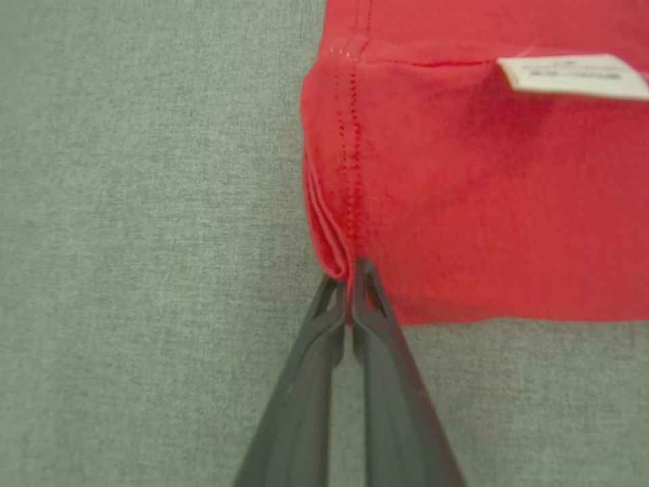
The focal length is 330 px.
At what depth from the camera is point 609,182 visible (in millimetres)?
92

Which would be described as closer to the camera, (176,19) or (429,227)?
(429,227)

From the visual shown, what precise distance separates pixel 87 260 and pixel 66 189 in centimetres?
3.1

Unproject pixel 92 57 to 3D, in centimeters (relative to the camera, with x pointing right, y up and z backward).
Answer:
(-9.9, 7.9, -13.9)

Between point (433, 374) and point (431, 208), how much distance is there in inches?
1.90

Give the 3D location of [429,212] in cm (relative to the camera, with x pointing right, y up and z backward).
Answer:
(3.2, 0.9, -9.9)

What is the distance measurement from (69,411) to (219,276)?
2.58 inches

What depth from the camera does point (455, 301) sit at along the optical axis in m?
0.095

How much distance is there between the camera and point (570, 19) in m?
0.107

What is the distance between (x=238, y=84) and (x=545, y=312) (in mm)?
126

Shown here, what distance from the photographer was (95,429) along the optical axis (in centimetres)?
10.6

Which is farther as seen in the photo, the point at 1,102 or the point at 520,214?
the point at 1,102

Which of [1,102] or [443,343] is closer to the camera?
[443,343]

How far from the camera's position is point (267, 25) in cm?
12.4

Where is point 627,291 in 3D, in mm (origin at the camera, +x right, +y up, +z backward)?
(87, -14, -87)

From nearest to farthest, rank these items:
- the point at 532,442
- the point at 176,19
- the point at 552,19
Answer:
1. the point at 532,442
2. the point at 552,19
3. the point at 176,19

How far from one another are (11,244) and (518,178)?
7.11 inches

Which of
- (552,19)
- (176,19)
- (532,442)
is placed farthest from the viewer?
(176,19)

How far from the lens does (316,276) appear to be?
101 millimetres

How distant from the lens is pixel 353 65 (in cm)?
10.4

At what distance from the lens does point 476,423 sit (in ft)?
0.289

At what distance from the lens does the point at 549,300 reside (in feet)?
0.298
